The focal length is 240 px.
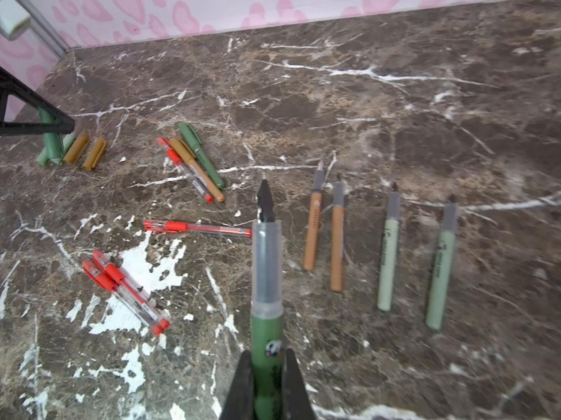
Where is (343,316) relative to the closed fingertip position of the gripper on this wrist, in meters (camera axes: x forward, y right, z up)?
(0.131, 0.060, -0.042)

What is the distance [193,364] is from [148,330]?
0.213 feet

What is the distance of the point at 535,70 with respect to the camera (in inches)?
11.66

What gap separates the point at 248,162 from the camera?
1.039 feet

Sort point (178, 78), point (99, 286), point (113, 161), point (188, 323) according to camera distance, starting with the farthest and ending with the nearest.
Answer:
point (178, 78) → point (113, 161) → point (99, 286) → point (188, 323)

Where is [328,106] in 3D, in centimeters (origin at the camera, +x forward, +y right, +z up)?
(33.1, 6.5, 13.3)

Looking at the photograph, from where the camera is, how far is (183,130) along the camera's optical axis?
34.8 centimetres

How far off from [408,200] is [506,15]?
11.66 inches

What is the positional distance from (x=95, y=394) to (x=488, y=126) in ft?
1.64

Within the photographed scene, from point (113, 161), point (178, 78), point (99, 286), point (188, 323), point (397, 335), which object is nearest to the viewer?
point (397, 335)

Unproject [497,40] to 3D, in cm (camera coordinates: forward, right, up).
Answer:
(32.4, 27.7, 20.3)

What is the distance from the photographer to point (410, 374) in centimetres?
20.1

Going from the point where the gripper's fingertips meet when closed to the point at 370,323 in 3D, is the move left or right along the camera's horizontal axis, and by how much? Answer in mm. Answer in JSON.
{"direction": "right", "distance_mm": 83}

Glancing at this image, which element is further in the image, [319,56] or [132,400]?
[319,56]

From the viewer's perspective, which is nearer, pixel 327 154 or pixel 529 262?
pixel 529 262

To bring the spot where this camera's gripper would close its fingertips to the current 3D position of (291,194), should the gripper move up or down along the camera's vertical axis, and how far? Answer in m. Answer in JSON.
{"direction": "up", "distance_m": 0.069}

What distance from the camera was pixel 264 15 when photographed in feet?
1.48

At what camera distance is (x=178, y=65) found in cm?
43.9

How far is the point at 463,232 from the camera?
23.8 centimetres

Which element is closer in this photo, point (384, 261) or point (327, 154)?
point (384, 261)

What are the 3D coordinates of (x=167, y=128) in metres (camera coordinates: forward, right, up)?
(0.374, -0.186, 0.124)

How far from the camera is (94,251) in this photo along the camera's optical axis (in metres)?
0.29

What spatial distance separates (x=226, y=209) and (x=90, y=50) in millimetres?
583

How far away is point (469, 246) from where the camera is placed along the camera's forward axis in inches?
9.14

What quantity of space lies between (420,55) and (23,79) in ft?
2.84

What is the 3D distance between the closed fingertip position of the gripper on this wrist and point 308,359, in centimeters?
14.6

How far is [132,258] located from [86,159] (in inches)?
7.88
